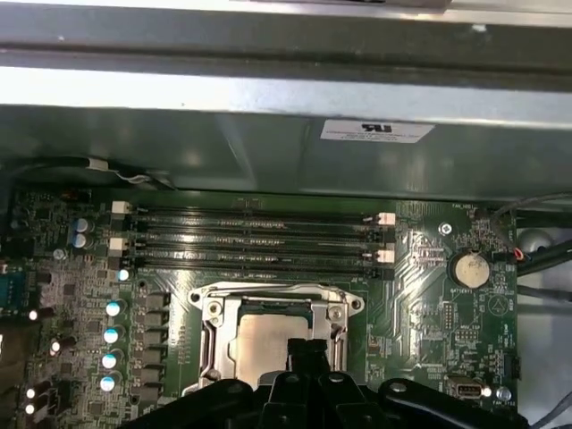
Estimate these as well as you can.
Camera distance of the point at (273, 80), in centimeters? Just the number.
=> 6.4
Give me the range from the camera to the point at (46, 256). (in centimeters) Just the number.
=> 20.8
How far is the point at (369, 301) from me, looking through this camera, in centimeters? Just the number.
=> 20.7
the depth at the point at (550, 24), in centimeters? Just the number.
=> 6.4
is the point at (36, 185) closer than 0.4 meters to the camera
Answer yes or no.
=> Yes.
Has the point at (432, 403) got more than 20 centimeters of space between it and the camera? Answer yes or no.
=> No.
